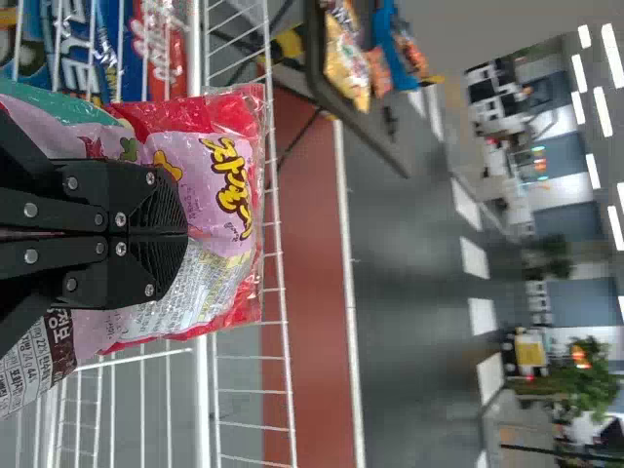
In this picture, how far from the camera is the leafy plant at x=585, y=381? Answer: Maybe 566.1 cm.
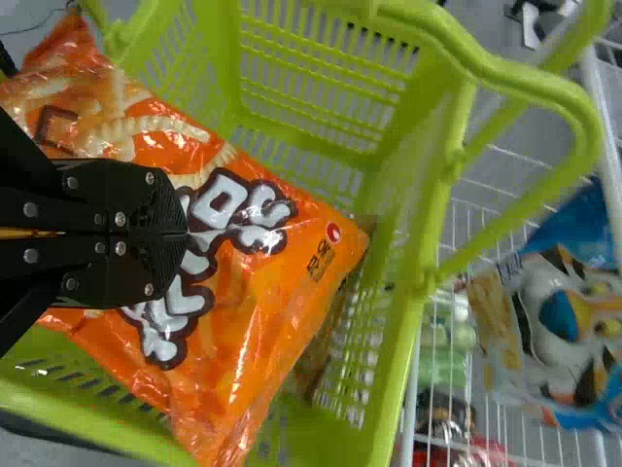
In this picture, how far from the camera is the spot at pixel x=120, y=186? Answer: Maybe 13.1 cm.
